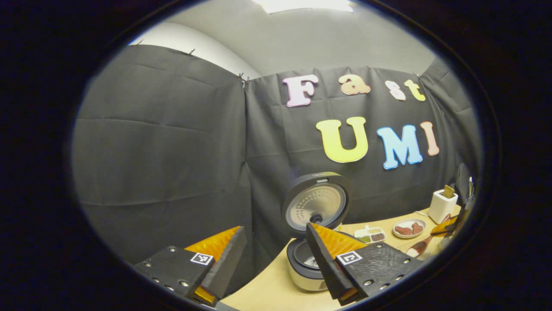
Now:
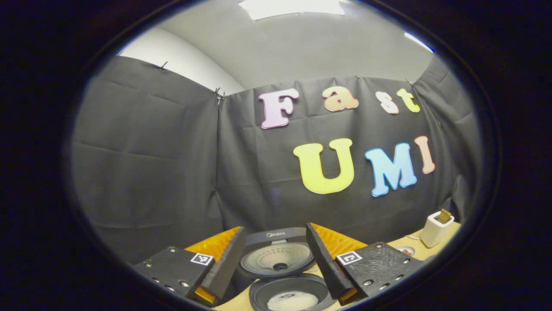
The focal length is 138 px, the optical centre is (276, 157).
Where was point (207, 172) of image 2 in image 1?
[238, 145]
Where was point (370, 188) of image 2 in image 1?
[382, 161]
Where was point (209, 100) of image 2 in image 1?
[235, 83]
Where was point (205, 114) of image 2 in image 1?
[233, 95]
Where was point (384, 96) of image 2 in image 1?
[392, 84]
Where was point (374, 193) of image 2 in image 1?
[385, 166]
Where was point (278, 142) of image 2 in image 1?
[302, 118]
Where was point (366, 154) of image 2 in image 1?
[378, 131]
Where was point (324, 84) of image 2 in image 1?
[339, 72]
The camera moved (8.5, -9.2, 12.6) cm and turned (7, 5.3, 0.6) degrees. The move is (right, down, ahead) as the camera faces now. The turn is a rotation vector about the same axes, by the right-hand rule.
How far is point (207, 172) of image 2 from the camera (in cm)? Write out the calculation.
In image 1: (238, 145)
Lens distortion: too large to triangulate
Depth by eye: about 81.5 cm
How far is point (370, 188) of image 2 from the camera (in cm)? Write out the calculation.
In image 1: (382, 161)
Lens distortion: too large to triangulate
Depth by eye: about 66.5 cm
